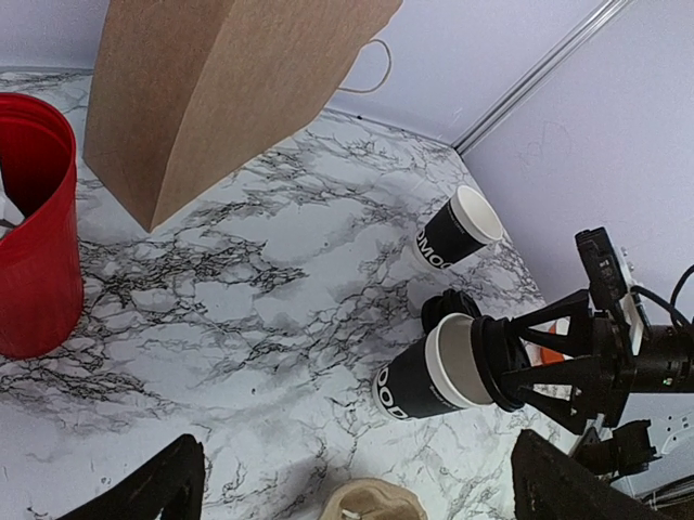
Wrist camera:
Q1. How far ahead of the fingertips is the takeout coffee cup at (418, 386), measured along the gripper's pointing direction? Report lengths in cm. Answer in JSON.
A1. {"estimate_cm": 16.6}

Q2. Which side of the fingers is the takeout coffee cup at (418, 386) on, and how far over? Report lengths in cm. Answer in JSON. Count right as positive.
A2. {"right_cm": 5.3}

